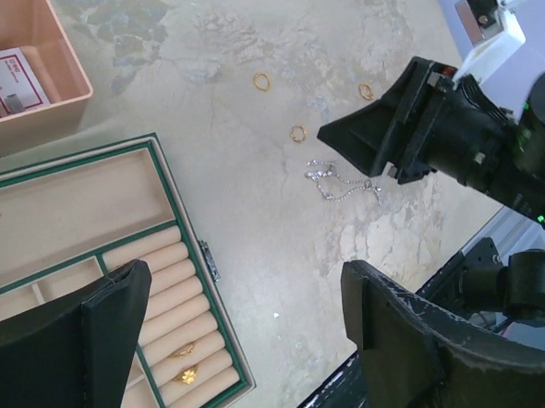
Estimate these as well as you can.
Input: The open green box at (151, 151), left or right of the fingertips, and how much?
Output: 8.7 centimeters left
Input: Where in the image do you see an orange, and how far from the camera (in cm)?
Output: This image doesn't seem to have an orange in it.
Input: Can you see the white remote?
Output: no
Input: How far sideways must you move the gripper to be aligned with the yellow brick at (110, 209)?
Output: I don't see a yellow brick.
